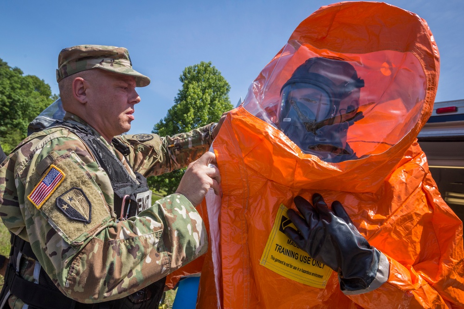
Hey, how wide's the black gas mask (centimetres)? 22.3 centimeters
what length is the camouflage patrol cap
In centimetres, please. 27.1 centimeters
What's the camera's distance to the black gas mask (centimetres)? 86.7 centimeters
Is the gas mask lens's width bigger than 20 centimeters? (yes/no) no
